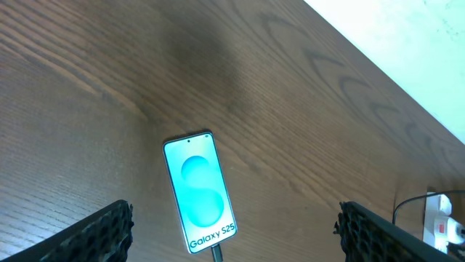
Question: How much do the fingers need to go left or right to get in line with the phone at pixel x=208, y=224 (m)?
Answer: That's 0.033 meters left.

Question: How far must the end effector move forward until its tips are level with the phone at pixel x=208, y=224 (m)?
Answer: Around 0.153 meters to go.

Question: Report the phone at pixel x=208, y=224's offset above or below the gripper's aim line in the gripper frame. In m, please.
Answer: Around 0.173 meters down, I think.

